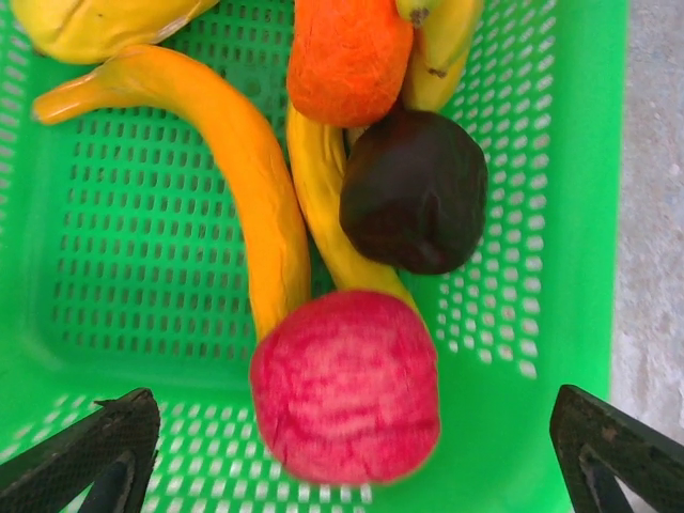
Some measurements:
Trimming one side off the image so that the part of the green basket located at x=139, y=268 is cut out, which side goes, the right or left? left
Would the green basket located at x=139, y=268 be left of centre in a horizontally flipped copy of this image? no
